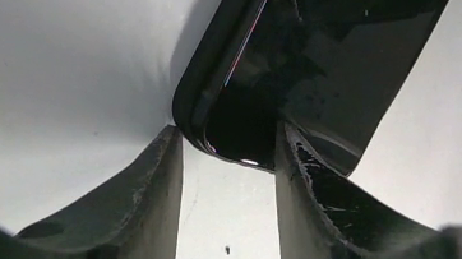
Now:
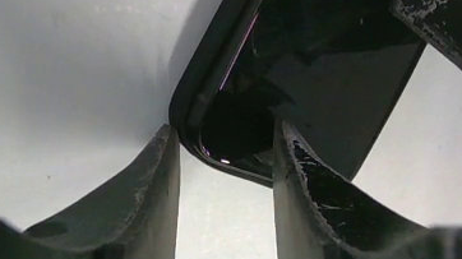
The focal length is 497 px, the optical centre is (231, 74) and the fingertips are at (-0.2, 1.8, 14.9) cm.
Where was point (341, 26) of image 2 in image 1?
[354, 0]
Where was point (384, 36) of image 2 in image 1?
[402, 5]
